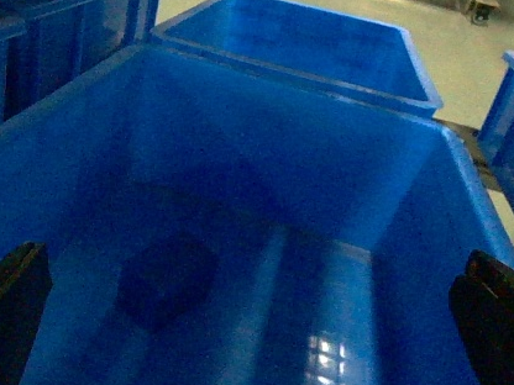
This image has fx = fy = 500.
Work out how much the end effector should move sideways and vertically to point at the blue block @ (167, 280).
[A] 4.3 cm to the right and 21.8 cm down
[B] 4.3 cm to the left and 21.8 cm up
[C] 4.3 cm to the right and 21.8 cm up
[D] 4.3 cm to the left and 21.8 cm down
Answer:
D
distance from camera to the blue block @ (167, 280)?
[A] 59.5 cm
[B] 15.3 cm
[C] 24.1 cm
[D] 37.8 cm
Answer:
D
